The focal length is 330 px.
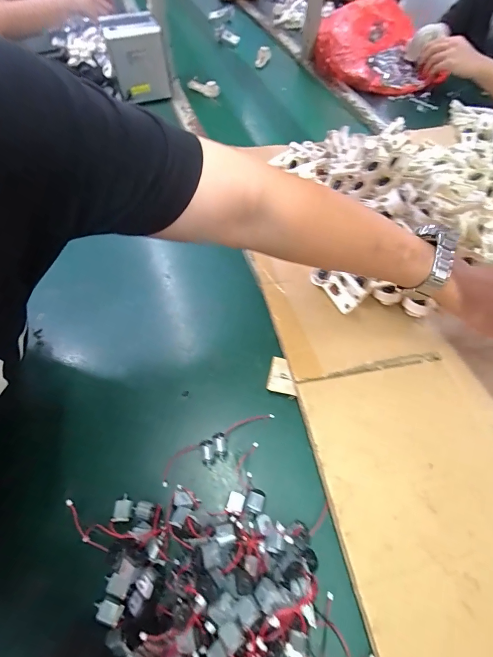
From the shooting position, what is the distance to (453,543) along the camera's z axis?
32.5cm

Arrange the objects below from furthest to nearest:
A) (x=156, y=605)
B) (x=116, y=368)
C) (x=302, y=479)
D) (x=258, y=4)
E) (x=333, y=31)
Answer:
(x=258, y=4), (x=333, y=31), (x=116, y=368), (x=302, y=479), (x=156, y=605)

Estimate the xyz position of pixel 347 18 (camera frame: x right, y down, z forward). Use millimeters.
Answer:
(283, -868, 931)

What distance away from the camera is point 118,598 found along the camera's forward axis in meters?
0.310

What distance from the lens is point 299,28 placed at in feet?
3.569

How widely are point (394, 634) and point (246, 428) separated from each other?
227 millimetres

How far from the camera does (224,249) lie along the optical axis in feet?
1.766

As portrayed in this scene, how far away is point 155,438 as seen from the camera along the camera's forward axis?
41.0 centimetres

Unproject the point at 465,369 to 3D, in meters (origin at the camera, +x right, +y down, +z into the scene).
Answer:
(0.285, 0.053, 0.432)

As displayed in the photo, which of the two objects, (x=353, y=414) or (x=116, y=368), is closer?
(x=353, y=414)

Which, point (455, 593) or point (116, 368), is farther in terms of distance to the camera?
point (116, 368)

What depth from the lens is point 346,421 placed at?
38.1 cm

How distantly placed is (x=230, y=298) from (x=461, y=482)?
1.179 feet

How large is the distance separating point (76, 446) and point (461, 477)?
446 millimetres

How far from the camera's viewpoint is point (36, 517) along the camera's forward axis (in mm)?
370

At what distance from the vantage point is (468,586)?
31.1cm

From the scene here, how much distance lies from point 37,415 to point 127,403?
0.373 ft

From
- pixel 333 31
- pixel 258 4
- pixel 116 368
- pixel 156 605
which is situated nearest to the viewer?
pixel 156 605

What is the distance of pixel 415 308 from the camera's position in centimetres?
45.9

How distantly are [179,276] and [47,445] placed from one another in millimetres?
294

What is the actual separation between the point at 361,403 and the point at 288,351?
11.0 cm

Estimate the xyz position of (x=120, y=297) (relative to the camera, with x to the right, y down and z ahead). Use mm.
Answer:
(-201, -50, 528)
